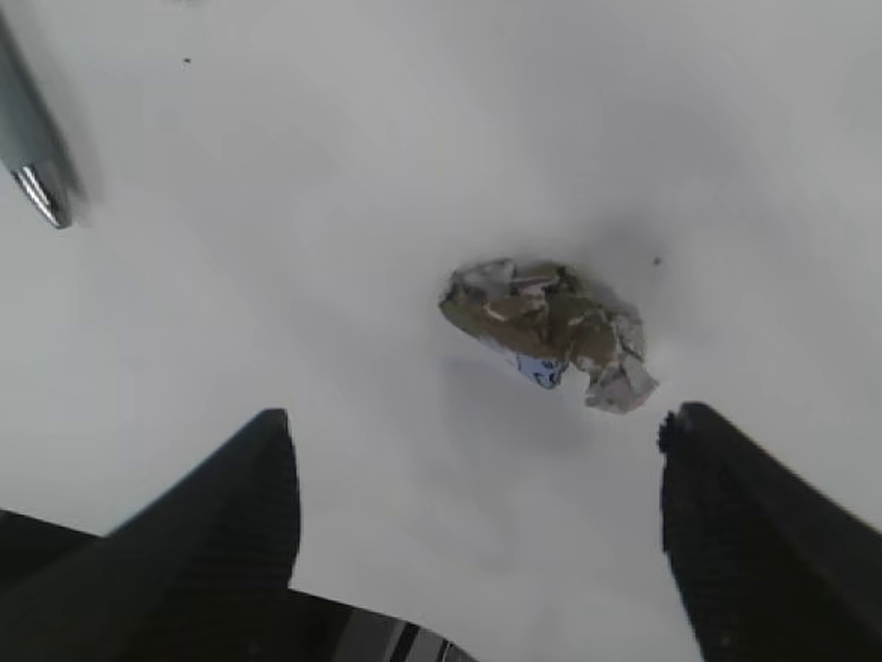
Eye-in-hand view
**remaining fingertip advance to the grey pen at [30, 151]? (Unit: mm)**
68mm

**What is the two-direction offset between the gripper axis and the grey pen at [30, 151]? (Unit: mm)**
Left: 100mm; up: 28mm

